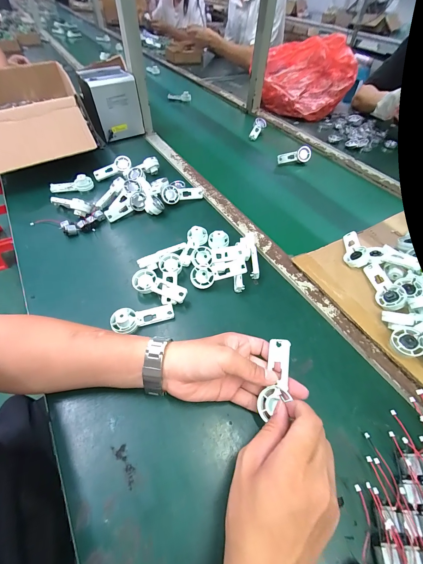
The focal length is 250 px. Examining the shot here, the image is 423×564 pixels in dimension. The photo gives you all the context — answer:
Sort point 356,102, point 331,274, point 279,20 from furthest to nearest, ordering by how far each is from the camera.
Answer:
1. point 279,20
2. point 356,102
3. point 331,274

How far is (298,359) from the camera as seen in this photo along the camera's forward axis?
353mm

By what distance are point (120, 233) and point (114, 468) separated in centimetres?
40.3

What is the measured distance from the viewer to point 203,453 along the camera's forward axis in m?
0.290

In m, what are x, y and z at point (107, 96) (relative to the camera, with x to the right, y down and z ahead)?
(-0.276, -0.494, 0.659)

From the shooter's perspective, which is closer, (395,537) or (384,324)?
(395,537)

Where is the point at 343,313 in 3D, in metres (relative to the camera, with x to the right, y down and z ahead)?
(0.210, 0.051, 0.395)

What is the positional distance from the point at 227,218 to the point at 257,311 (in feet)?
0.784

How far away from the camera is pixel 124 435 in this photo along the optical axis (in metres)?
0.298

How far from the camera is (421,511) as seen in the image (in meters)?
0.246

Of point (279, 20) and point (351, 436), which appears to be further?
point (279, 20)

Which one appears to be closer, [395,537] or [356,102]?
[395,537]

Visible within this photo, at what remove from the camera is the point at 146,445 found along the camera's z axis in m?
0.294

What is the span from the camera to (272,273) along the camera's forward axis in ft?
1.475

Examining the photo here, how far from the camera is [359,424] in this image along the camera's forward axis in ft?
0.996

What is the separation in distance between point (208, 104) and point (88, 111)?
58.4cm

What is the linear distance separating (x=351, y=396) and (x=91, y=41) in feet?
8.215

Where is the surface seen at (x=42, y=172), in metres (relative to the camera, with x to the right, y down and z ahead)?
(-0.401, -0.260, 0.588)

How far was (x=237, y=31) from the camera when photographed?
59.92 inches

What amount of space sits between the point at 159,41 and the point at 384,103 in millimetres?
1751

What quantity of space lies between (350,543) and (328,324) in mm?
243

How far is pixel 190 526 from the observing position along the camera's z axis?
0.253 metres

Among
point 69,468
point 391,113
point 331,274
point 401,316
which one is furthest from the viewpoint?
point 391,113
